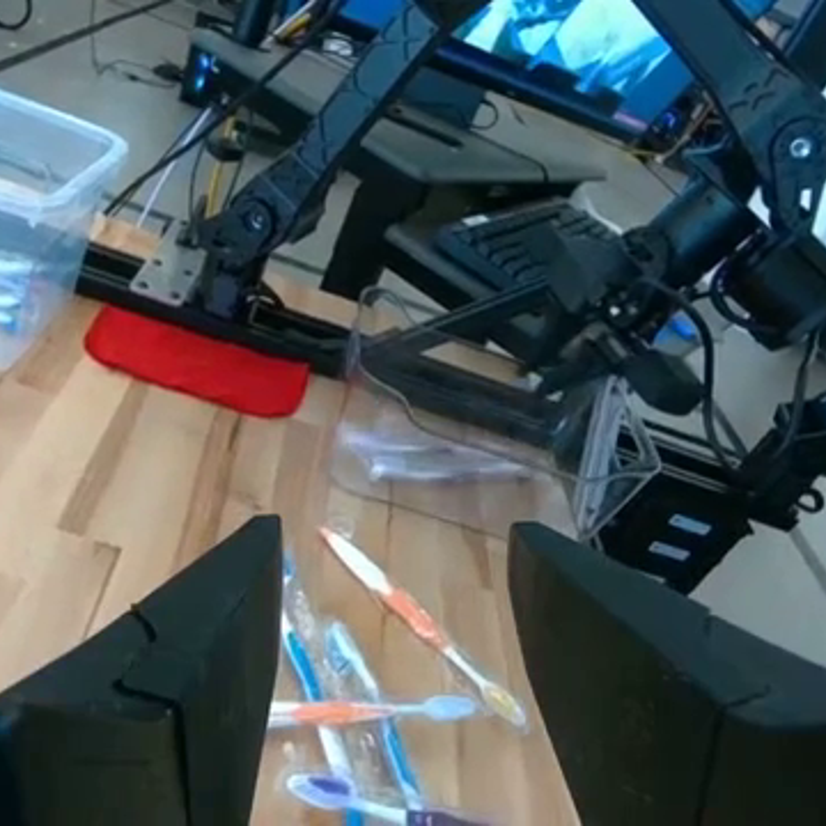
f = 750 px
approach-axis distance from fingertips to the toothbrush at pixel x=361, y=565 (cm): 35.8
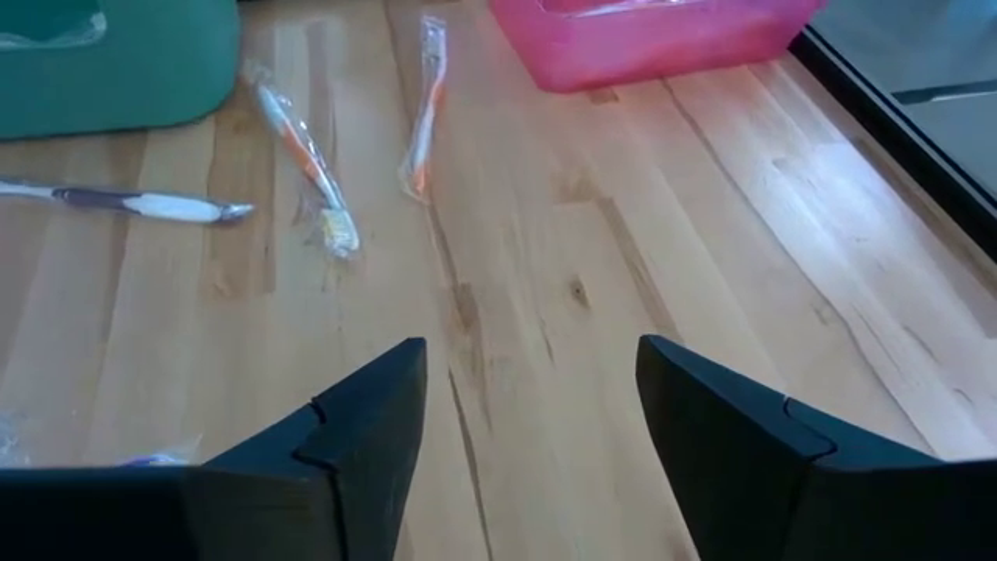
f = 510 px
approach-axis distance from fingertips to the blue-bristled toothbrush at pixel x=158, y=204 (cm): 21.3
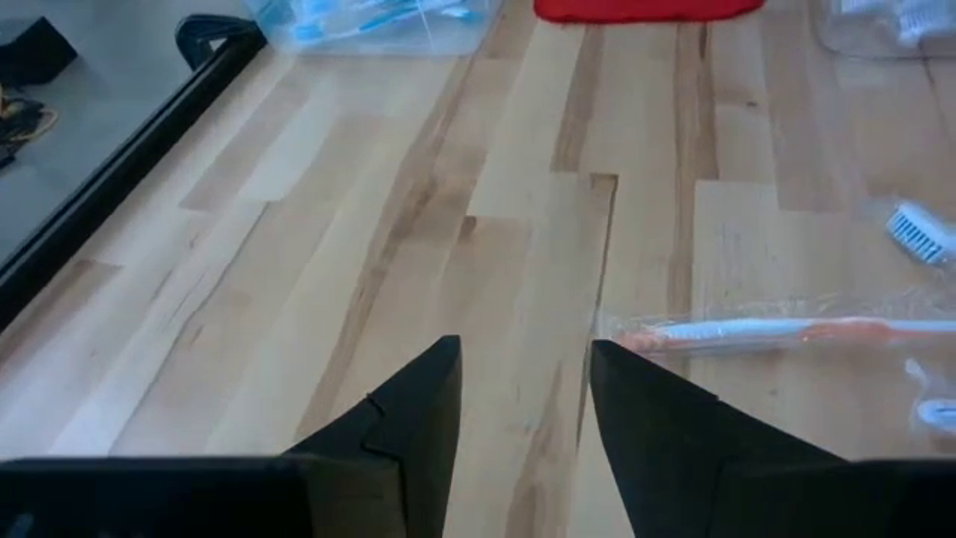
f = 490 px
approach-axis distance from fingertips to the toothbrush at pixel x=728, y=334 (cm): 10.4
